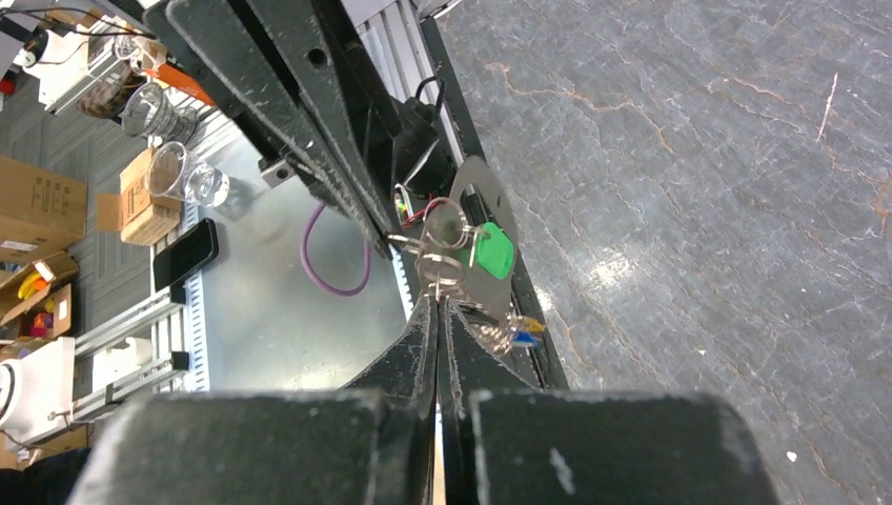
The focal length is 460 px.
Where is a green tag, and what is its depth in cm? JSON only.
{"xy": [493, 257], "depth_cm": 21.0}
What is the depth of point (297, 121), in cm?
18.0
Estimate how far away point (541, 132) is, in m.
0.530
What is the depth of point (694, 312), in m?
0.415
